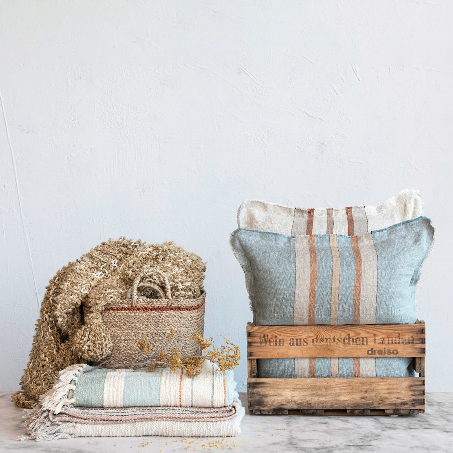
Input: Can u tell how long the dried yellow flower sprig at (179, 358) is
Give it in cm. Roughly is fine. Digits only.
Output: 40
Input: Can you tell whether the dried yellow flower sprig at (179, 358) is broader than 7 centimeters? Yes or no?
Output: Yes
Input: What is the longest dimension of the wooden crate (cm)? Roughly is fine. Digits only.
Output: 44
